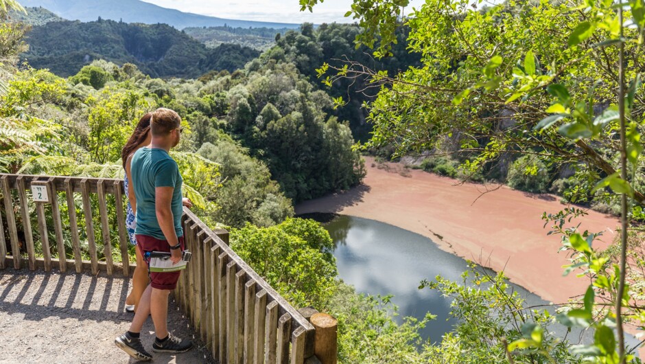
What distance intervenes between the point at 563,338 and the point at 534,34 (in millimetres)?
2148

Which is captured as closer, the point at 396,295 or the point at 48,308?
the point at 48,308

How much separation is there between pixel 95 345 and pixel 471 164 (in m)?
3.19

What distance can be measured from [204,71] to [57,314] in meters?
79.3

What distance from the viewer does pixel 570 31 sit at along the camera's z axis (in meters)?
2.94

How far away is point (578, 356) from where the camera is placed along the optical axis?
3.42m

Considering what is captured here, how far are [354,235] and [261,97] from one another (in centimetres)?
1575

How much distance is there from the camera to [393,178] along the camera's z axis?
3450cm

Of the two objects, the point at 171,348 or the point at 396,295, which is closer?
the point at 171,348

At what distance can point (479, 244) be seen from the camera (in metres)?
22.0

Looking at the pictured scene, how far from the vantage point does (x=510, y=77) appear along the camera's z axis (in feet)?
7.75

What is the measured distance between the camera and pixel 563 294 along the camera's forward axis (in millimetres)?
16812

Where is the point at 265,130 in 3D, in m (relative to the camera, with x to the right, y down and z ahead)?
(-4.18, -3.78, 30.59)

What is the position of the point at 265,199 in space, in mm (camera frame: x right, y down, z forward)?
(-2782, 860, 20594)

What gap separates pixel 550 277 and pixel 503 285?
54.9 feet

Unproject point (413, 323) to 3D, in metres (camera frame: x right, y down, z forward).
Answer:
(3.11, 4.83, 14.34)

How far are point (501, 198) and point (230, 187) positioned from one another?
19.8 metres

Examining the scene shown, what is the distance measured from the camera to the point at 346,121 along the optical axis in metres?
38.3

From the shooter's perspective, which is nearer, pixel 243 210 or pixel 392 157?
pixel 392 157

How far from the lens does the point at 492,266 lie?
19.5m

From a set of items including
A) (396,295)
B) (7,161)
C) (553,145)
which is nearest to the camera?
(553,145)

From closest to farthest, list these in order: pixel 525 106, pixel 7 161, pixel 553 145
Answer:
pixel 525 106, pixel 553 145, pixel 7 161

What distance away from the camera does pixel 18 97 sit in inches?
311
